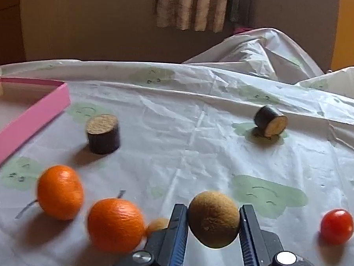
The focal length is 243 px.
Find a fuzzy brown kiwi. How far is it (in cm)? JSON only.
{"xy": [214, 224], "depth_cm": 10.7}
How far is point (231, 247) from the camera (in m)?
0.160
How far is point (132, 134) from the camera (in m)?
0.253
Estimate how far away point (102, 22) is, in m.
1.115
